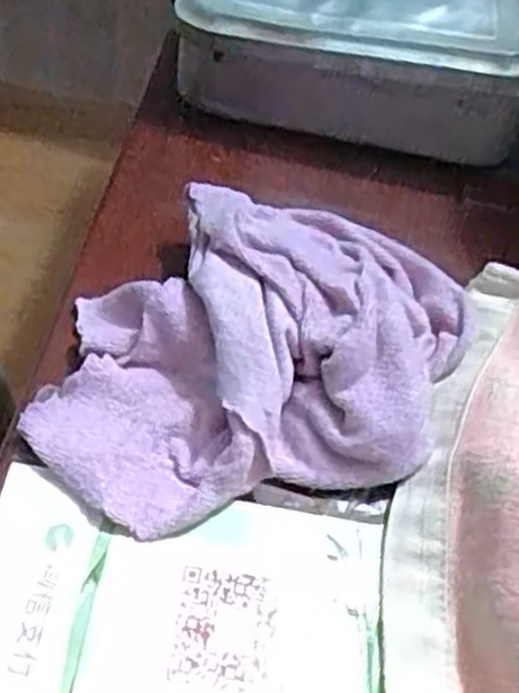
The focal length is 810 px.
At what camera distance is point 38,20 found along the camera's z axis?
1.235m

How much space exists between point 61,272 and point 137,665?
116.7cm

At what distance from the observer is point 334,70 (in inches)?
17.19

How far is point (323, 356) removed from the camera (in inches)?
12.84

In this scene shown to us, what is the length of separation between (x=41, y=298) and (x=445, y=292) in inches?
43.71

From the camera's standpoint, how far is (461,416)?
1.095 ft

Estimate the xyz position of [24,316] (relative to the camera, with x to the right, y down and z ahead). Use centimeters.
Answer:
(-40.7, -5.2, 139.4)

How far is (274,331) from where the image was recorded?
32.3 cm

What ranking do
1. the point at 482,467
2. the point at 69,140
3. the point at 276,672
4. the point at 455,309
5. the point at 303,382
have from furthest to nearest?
the point at 69,140 > the point at 455,309 > the point at 303,382 > the point at 482,467 > the point at 276,672

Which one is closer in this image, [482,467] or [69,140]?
[482,467]

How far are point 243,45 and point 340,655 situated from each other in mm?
308

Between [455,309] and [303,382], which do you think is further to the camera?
[455,309]

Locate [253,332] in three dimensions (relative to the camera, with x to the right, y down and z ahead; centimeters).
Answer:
(-0.2, -0.5, 31.9)

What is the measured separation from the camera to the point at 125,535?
29.7 centimetres

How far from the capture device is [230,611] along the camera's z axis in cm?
28.7

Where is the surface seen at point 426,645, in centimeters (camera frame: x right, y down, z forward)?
(5.9, 10.5, 28.5)

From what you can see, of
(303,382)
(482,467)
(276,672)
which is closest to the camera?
(276,672)

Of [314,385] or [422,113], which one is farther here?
[422,113]

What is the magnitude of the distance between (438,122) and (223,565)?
0.276m

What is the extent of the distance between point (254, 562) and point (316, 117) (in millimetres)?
268

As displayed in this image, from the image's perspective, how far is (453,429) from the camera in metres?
0.332

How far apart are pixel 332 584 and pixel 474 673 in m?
0.057

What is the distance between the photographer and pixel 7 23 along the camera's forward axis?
1272 mm
